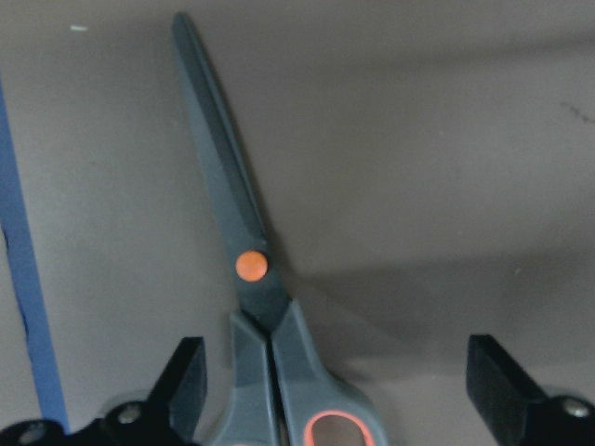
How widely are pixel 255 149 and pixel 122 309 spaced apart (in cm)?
7.8

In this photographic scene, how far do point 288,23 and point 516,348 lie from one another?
0.14 meters

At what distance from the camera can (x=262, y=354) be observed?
0.496 feet

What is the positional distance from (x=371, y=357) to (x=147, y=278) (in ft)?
0.29

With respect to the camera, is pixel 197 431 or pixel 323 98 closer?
pixel 323 98

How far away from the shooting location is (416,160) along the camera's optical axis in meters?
0.15

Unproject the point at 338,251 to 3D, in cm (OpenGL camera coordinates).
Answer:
(1.3, -1.0, -15.3)

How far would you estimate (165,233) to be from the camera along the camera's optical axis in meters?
0.15

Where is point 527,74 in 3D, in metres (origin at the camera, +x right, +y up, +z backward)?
(0.075, 0.049, -0.142)

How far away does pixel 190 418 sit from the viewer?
0.11 m

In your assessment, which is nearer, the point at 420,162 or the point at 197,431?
the point at 420,162

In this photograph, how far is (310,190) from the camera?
0.492ft

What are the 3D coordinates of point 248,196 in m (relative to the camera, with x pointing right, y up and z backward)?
(-0.019, 0.009, -0.151)

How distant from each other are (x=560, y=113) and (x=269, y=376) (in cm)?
13.4

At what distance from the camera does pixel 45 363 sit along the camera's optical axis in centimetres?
16.5

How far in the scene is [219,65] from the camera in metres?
0.15

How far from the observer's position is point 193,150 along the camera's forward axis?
15.0 centimetres

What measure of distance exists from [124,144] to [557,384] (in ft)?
0.59

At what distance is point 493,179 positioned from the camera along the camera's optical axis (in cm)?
14.7

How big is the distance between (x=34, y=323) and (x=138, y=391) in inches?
1.84
